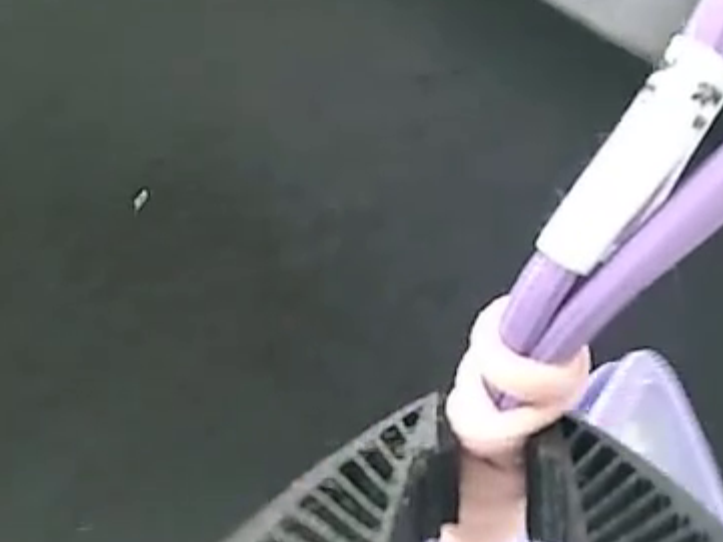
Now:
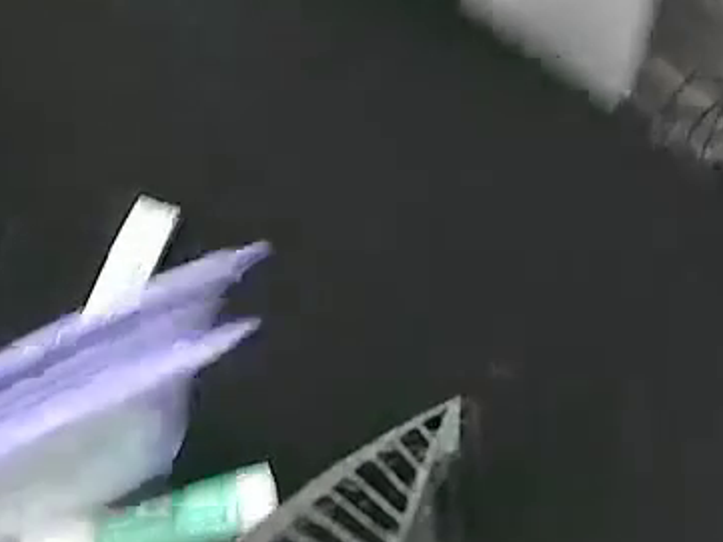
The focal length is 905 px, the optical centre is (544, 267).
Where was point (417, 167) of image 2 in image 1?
out of view
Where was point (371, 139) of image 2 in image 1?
out of view
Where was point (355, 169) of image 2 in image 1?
out of view
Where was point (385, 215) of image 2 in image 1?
out of view
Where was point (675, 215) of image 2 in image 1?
out of view
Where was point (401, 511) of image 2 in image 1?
on the gripper
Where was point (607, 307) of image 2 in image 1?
out of view
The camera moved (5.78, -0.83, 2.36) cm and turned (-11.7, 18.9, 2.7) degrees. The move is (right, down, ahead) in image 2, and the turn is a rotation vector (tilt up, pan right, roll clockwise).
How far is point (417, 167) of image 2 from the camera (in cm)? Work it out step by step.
In image 1: out of view, so can't triangulate
Depth ≈ 43.7 cm
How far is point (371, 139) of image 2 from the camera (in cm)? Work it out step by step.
In image 1: out of view, so can't triangulate
Depth ≈ 43.4 cm
